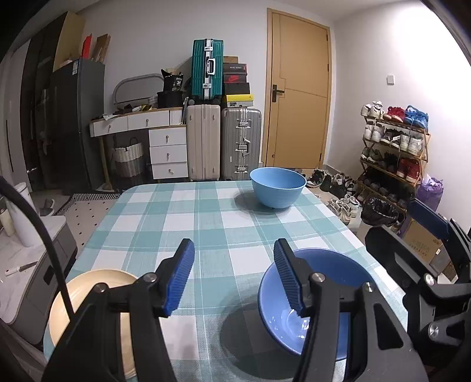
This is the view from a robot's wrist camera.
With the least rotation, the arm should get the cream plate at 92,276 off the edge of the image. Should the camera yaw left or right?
right

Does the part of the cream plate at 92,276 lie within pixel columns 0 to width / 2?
yes

